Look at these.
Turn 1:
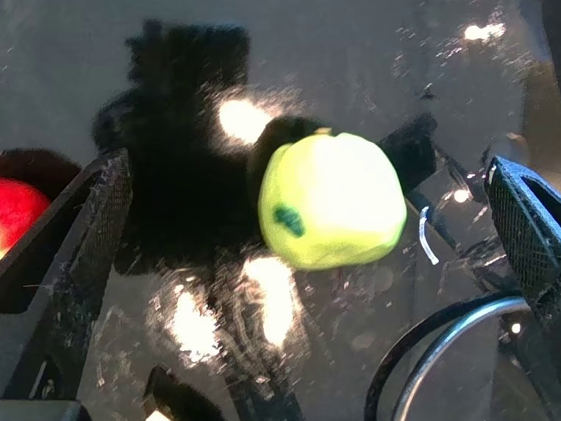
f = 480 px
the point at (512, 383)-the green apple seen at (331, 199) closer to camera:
the green apple seen at (331, 199)
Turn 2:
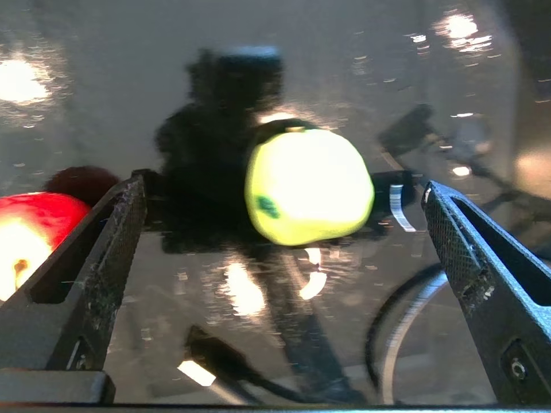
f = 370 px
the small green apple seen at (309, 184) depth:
101 millimeters
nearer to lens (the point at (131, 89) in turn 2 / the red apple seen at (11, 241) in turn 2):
the red apple seen at (11, 241) in turn 2
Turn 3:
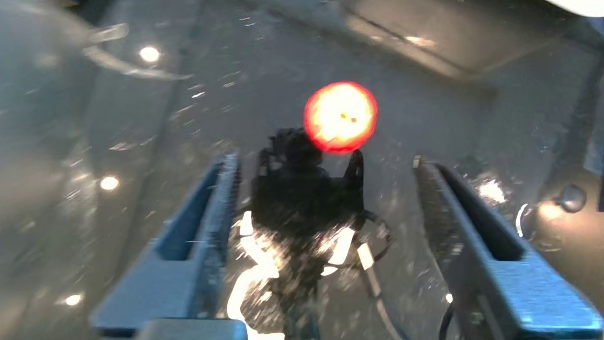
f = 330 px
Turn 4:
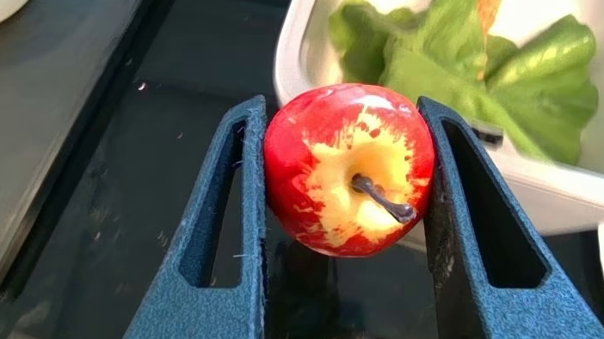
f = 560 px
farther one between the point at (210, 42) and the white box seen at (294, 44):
the point at (210, 42)
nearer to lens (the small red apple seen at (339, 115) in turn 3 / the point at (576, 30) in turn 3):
the small red apple seen at (339, 115) in turn 3
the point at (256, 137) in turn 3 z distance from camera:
188 millimeters
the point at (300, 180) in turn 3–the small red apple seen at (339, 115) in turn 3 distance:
48 millimeters
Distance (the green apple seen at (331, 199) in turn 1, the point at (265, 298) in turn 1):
53 millimeters
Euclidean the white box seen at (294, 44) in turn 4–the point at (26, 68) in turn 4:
191 millimeters
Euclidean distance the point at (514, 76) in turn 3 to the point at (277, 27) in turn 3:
136 millimeters
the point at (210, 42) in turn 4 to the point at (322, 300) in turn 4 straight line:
157 millimeters
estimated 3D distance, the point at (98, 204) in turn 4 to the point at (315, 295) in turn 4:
123 millimeters
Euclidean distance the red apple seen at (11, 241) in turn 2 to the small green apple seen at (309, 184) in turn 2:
80 millimeters
